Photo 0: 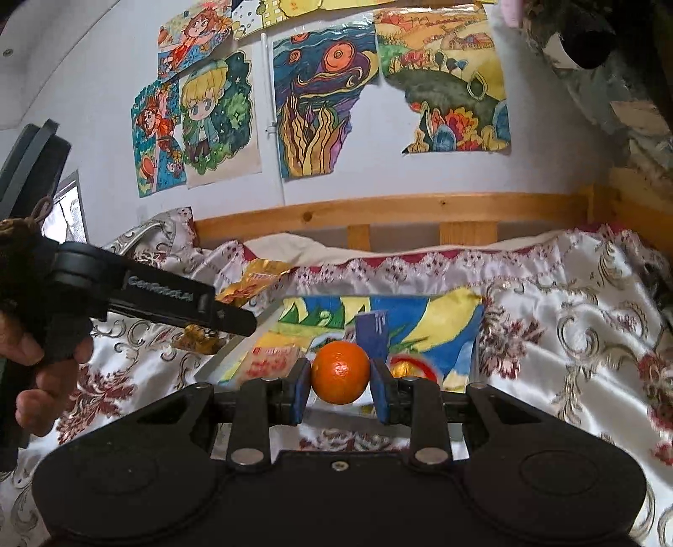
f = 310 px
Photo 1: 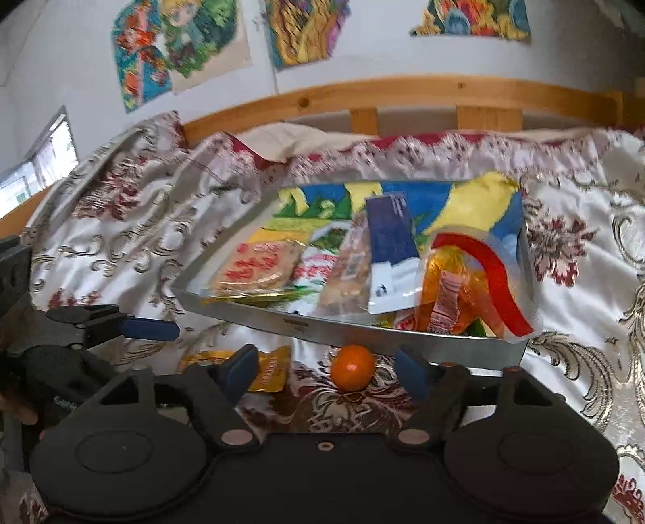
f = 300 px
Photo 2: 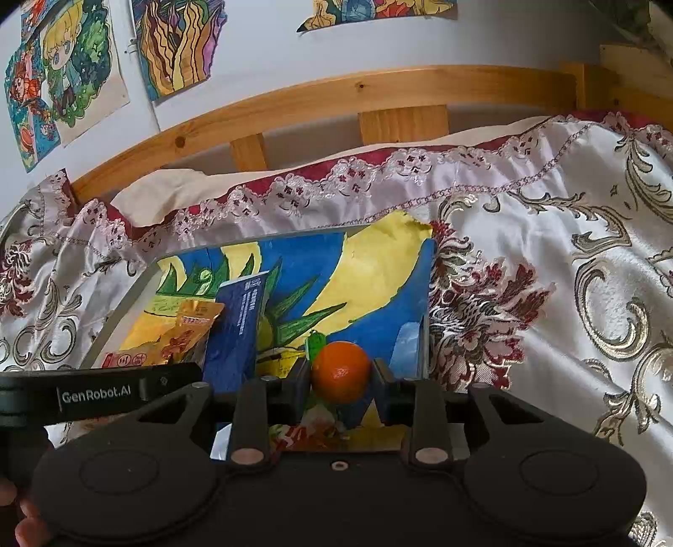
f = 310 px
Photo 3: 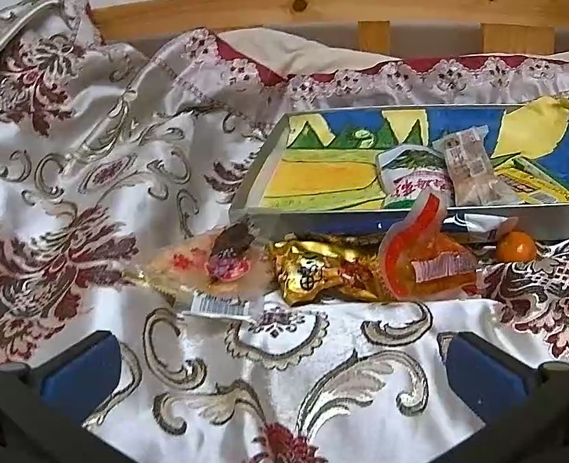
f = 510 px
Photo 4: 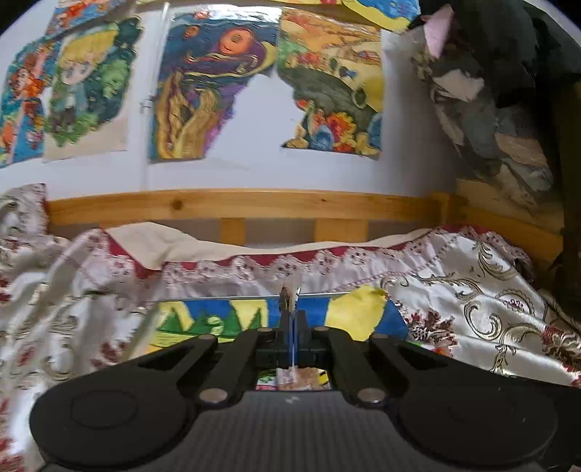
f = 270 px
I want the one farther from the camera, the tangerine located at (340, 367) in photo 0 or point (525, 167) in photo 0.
point (525, 167) in photo 0
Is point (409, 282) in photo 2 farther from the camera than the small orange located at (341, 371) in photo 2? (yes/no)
yes
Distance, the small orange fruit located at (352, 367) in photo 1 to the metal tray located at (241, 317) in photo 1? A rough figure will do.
0.13m
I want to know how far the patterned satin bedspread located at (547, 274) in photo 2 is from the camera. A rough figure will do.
0.20m
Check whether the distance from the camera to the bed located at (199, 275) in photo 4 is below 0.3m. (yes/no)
no
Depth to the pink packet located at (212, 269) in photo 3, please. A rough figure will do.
0.34m
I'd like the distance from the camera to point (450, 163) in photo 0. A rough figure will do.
0.60m
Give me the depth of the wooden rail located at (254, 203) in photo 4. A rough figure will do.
0.51m
